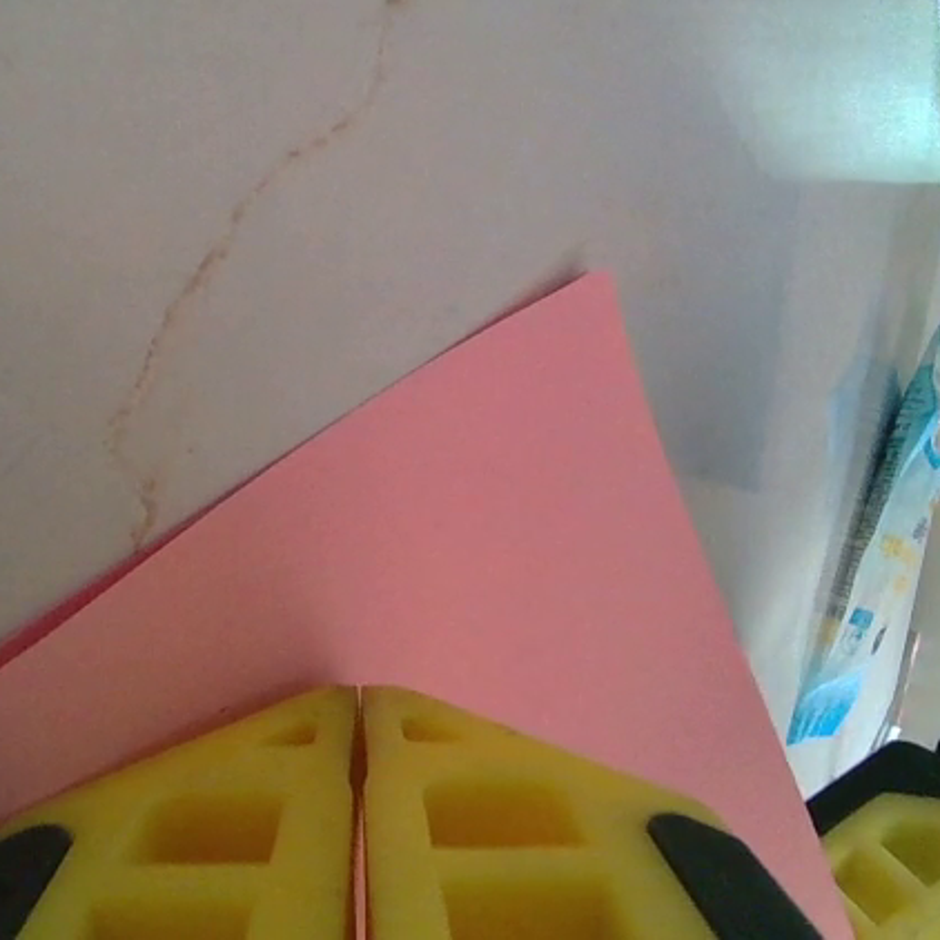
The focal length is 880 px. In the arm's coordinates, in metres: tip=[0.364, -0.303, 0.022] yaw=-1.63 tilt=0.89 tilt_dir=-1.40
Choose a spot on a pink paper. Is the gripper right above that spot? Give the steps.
Pink paper: at (482, 544)
Going straight down, the gripper lands at: (330, 716)
Error right in the picture: about 0.027 m
Error up in the picture: about 0.012 m
Picture right, in the arm's axes = (cos(yaw), sin(yaw)) = (cos(-1.63), sin(-1.63)) = (-0.059, -0.998)
Picture up, in the arm's axes = (-sin(yaw), cos(yaw)) = (0.998, -0.059)
Move = error right * picture right + error up * picture up = 0.027 * (-0.059, -0.998) + 0.012 * (0.998, -0.059) = (0.010, -0.028) m
Target = tip + move = (0.364, -0.303) + (0.010, -0.028) = (0.374, -0.331) m
Length of the move = sqrt(0.010^2 + (-0.028)^2) = 0.030 m
Lined up (within 0.02 m)? 0.030 >= 0.02, so no
